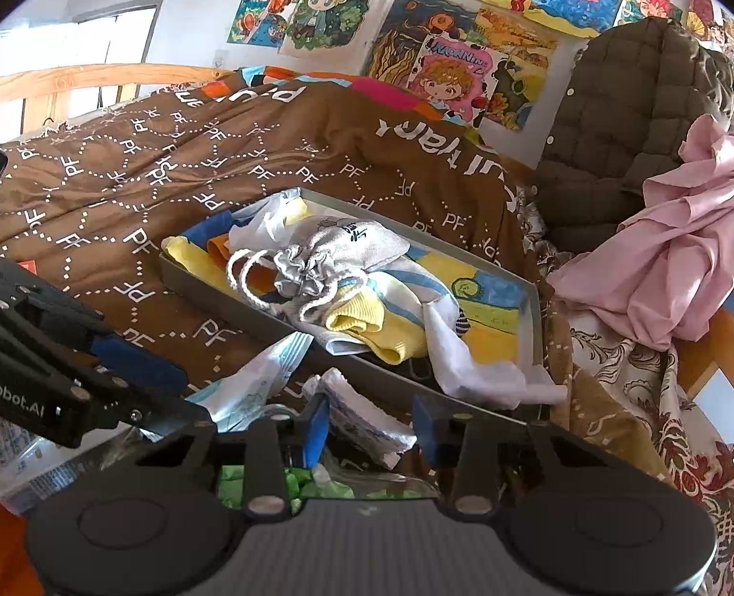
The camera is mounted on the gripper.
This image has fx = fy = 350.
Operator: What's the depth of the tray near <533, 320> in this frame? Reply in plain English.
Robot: Around 36 centimeters.
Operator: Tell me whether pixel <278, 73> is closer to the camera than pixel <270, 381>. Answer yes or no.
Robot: no
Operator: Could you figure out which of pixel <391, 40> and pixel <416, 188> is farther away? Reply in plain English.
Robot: Pixel <391, 40> lies farther out.
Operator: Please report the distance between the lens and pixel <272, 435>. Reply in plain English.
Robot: Close to 8 centimeters.
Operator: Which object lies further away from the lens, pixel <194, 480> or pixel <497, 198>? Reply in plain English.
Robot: Probably pixel <497, 198>.
